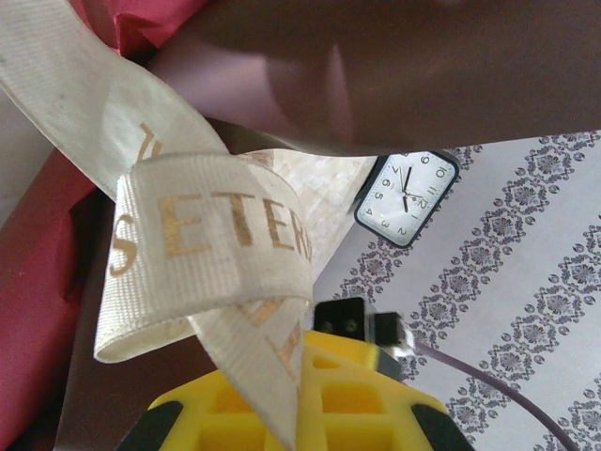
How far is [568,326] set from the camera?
575mm

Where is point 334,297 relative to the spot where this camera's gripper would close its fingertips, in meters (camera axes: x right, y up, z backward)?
(0.077, -0.097, -0.615)

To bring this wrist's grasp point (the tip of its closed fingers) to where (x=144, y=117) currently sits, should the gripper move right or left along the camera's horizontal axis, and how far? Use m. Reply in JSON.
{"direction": "left", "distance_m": 0.029}

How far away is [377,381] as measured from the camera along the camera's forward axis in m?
0.072

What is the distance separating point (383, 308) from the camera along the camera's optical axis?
676 mm

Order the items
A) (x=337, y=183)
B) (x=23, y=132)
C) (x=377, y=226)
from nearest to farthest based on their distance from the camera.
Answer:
(x=23, y=132) < (x=337, y=183) < (x=377, y=226)

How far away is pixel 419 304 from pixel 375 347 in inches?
20.53

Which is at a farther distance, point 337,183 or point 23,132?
point 337,183

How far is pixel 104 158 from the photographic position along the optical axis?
70mm

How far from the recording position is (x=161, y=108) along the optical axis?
0.069 m

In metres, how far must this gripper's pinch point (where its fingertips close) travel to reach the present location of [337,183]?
0.363

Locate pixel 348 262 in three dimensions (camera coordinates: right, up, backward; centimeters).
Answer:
(10.3, -6.4, -69.8)

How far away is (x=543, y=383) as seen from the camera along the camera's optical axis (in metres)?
0.586

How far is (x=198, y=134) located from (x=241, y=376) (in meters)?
0.043

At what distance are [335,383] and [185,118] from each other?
0.058 meters

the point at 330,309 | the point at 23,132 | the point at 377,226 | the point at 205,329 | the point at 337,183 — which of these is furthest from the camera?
the point at 377,226

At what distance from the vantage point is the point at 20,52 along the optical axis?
0.068 meters

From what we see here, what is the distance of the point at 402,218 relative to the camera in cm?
53.4

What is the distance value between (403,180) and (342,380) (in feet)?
1.570

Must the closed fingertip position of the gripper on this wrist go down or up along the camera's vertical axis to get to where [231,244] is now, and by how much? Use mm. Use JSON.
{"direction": "up", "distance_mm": 32}

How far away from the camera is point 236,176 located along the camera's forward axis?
0.212 ft

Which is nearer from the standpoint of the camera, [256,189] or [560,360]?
[256,189]

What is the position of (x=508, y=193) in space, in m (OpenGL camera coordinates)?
(0.356, 0.059, -0.608)

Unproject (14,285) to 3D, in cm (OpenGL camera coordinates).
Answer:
(-8.3, -1.7, -10.8)

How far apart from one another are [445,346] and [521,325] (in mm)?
125

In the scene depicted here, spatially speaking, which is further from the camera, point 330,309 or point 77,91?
point 330,309

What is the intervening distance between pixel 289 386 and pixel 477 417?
27.73 inches
